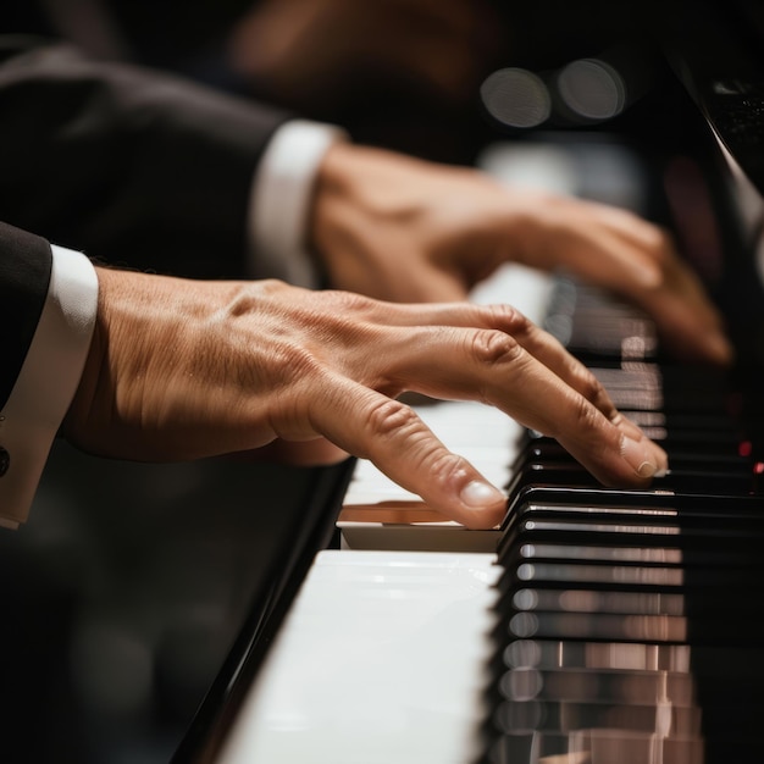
how far away is the white shirt cuff seen at <287, 201> from the camera in this shot
A: 17 centimetres B: 32 centimetres C: 60 centimetres
C
Need the camera-distance difference: point <38, 618> minus point <222, 343>.
A: 4 centimetres B: 8 centimetres
B
So how far away from us is point <562, 422> in this picture?
A: 62 centimetres B: 22 centimetres C: 104 centimetres D: 37 centimetres
D
Taking 20 centimetres as the threshold, is point <756, 410> beyond it from the camera?
A: No B: Yes
B
Can you estimate how far the white shirt cuff seen at <287, 201> is from point <222, 343>?
A: 22 centimetres B: 13 centimetres C: 64 centimetres D: 37 centimetres
A
